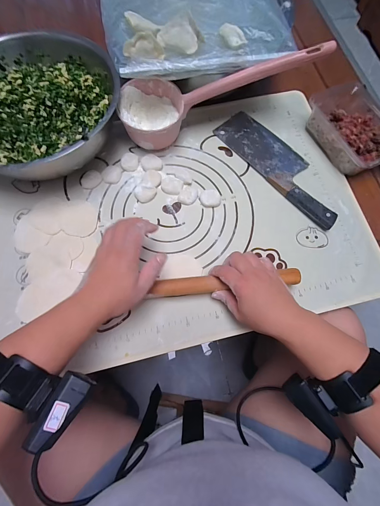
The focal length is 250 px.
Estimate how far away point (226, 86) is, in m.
0.389
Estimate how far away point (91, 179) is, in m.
0.463
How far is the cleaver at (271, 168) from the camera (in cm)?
48.1
